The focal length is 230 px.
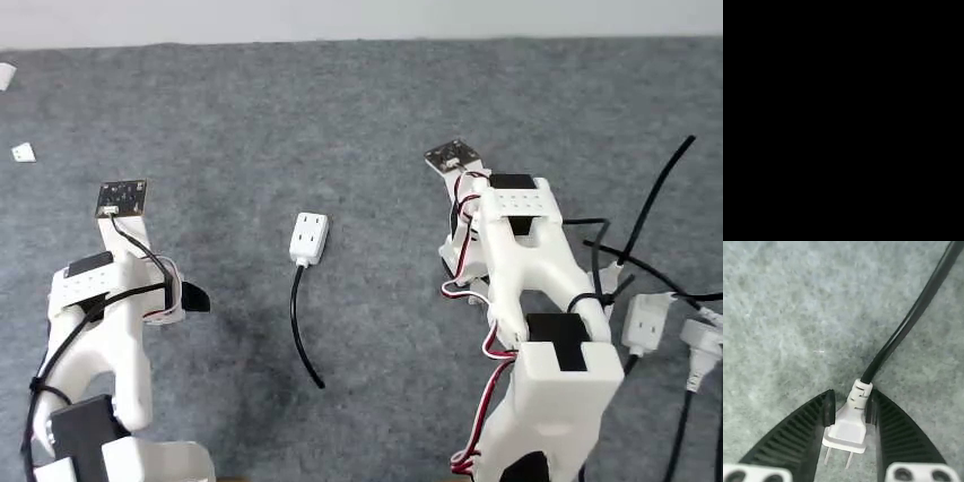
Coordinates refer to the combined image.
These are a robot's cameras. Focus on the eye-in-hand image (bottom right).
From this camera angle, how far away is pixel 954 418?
0.127 meters

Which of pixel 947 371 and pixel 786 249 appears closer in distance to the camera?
pixel 786 249

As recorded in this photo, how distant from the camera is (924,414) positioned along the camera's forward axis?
127mm

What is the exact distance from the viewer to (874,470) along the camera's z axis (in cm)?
14.7

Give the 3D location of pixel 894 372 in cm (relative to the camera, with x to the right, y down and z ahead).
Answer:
(2.6, 0.6, 11.6)

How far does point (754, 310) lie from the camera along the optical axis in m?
0.105

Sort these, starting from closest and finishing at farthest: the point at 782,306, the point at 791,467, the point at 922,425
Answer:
the point at 791,467 < the point at 782,306 < the point at 922,425

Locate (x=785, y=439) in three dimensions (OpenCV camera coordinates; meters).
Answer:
(-0.023, 0.031, 0.091)

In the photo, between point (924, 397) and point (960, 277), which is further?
point (924, 397)

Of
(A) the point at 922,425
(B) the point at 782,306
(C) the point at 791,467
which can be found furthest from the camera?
(A) the point at 922,425

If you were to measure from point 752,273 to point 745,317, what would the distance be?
0.020 m

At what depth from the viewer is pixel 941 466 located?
0.252 ft

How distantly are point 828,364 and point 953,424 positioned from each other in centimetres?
7.9

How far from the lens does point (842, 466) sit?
14.6 cm

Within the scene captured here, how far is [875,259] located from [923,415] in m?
0.085

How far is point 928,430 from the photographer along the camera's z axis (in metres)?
0.131

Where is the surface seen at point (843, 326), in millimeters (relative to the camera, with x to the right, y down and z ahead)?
(0, -16, 107)

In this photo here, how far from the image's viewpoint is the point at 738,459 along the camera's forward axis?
5.78 inches

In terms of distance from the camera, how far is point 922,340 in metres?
0.109

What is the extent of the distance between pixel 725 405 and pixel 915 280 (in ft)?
0.384

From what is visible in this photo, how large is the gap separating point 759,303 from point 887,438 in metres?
0.080

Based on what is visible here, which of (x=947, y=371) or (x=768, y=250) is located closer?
(x=768, y=250)
